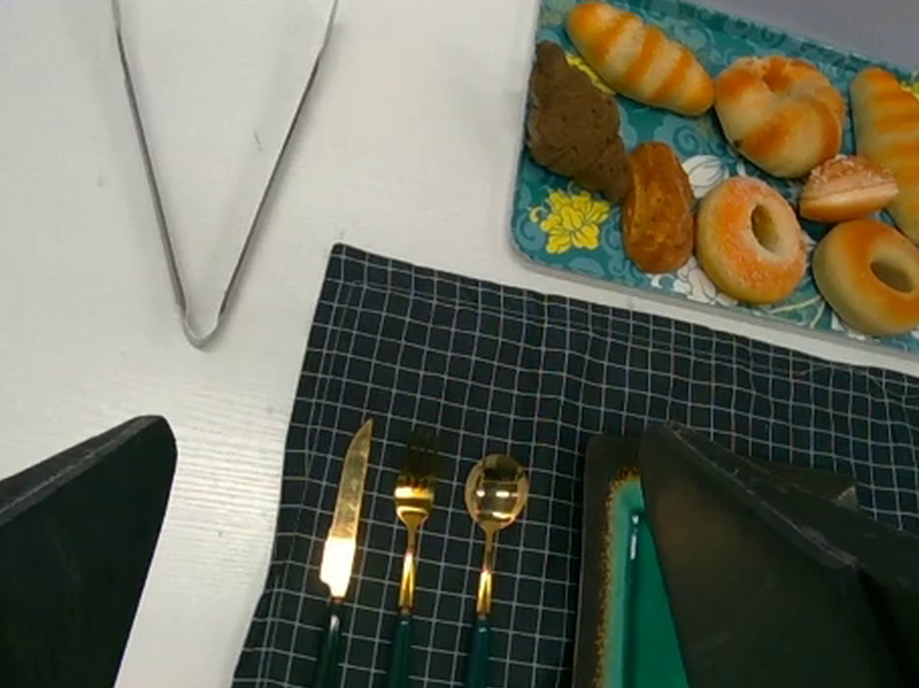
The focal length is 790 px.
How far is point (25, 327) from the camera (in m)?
0.48
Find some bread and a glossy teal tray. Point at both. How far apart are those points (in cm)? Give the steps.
Bread: at (653, 69), depth ~ 59.5 cm
Glossy teal tray: at (562, 224), depth ~ 58.0 cm
Difference across the image ~ 14.0 cm
Depth difference = 59.5 - 58.0 = 1.5 cm
Straight-line distance = sqrt(difference across the image**2 + depth difference**2) = sqrt(14.0**2 + 1.5**2) = 14.1 cm
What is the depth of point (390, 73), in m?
0.59
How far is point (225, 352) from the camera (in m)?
0.51
